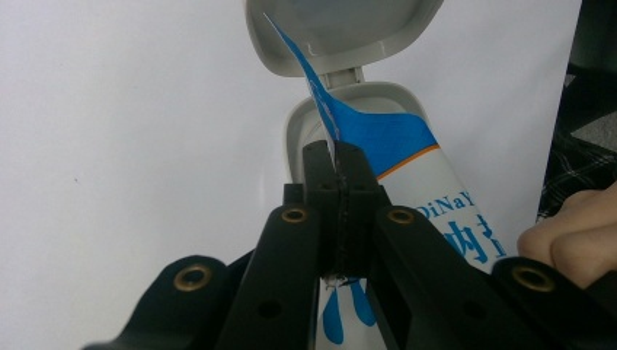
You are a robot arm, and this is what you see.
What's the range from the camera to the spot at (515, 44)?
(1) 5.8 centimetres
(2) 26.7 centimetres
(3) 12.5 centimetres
2
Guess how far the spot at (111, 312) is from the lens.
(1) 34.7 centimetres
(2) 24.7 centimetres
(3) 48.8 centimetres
2
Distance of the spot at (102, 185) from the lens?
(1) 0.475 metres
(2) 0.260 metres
2
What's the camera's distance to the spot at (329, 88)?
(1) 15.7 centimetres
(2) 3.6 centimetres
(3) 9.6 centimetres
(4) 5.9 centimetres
1
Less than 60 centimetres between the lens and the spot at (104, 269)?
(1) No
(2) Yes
2
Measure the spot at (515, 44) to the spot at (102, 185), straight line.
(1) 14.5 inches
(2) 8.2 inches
1
